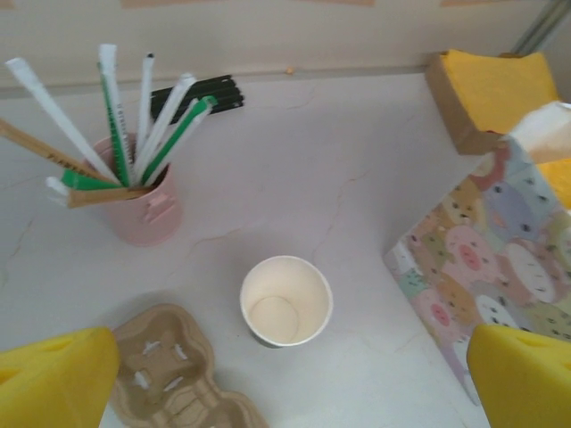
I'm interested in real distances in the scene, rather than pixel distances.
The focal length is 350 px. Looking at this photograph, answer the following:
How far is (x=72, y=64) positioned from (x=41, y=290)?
36.5cm

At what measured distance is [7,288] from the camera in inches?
15.94

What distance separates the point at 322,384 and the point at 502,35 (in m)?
0.791

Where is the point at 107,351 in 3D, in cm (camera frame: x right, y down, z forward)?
(-4.7, 3.6, 9.1)

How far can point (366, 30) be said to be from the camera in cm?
64.6

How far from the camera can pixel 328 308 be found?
0.338 metres

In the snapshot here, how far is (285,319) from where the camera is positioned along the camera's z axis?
1.408 ft

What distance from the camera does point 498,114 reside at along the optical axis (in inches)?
24.07

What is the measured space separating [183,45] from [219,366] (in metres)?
0.497

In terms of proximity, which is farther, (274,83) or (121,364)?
(274,83)

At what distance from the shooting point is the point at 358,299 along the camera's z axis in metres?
0.462

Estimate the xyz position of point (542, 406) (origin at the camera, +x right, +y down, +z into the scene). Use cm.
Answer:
(5.0, 3.8, 6.8)

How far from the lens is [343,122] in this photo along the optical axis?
615 millimetres

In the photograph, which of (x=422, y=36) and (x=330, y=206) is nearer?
(x=330, y=206)

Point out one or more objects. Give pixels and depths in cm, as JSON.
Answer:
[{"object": "pink holder", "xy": [143, 209], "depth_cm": 37.5}, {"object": "paper cup", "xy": [285, 301], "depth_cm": 44.0}]

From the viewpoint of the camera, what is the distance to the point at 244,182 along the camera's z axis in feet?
1.722

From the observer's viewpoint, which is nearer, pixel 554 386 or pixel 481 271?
pixel 554 386

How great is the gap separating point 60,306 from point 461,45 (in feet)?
2.803
